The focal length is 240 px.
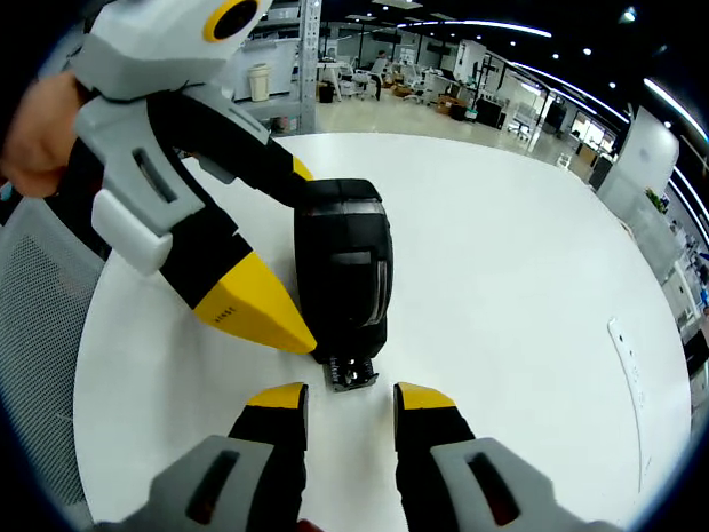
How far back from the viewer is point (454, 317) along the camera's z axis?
0.171 metres

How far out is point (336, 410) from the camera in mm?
124

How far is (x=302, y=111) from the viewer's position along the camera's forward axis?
717 mm

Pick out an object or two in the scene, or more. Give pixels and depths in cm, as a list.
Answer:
- white table (498, 333): 16.3 cm

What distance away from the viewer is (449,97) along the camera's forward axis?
139.95 inches

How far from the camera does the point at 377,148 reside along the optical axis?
0.356m

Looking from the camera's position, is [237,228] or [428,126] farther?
[428,126]

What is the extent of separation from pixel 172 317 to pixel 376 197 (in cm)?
17.5

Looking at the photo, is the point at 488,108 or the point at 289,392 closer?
the point at 289,392

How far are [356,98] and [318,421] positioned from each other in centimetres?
484.9

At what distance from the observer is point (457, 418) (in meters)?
0.070

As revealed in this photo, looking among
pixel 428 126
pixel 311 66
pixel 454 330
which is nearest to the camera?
pixel 454 330

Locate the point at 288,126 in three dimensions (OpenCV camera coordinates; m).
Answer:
(-0.569, -1.211, 1.794)

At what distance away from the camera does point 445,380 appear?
0.139 metres

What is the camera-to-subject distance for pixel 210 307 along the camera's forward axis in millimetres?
69

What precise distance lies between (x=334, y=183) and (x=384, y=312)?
0.069 m

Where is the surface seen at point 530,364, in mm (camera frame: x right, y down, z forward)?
(142, 79, 145)

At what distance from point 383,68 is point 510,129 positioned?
2935 mm
